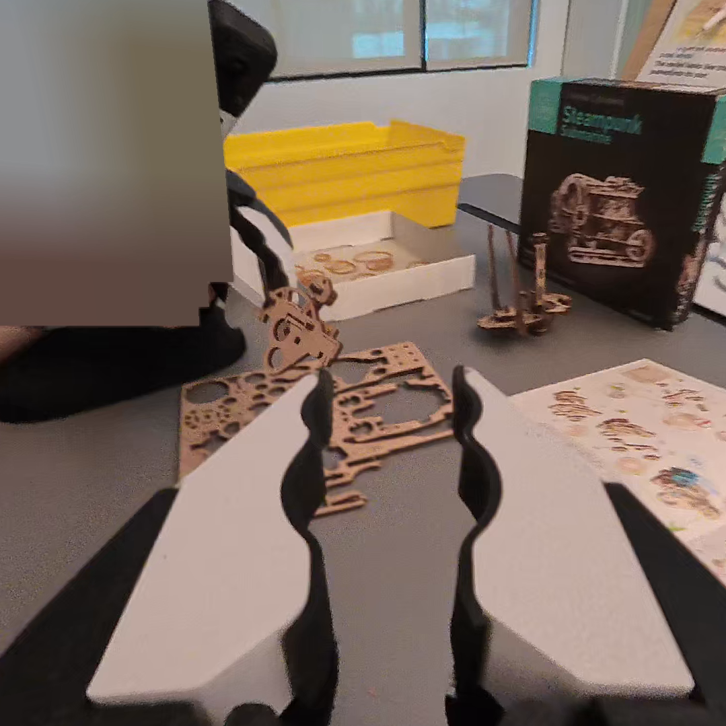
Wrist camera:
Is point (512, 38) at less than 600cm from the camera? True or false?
True
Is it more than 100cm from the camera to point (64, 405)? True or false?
False
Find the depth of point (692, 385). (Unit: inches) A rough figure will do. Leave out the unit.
14
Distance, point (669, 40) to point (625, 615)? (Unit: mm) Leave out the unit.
580
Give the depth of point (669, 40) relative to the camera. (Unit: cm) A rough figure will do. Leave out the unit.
49
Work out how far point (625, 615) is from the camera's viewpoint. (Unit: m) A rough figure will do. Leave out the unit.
0.07
